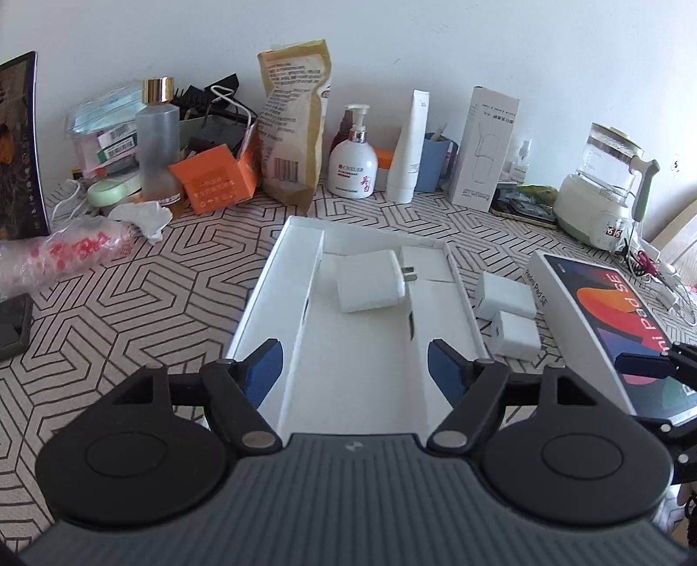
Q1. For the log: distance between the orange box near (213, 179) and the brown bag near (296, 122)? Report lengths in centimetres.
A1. 12.3 cm

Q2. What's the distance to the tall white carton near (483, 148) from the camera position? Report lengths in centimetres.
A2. 48.7 cm

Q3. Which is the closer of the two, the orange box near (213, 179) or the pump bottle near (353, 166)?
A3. The orange box

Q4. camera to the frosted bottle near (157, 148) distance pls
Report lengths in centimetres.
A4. 31.7 cm

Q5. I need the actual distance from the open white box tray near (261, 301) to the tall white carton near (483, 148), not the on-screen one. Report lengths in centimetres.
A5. 44.3 cm

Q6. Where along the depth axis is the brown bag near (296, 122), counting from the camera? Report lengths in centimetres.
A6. 36.6 cm

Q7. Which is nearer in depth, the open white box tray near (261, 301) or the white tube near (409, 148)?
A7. The open white box tray

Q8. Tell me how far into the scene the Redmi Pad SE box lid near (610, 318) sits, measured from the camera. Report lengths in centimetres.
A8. 26.5 cm

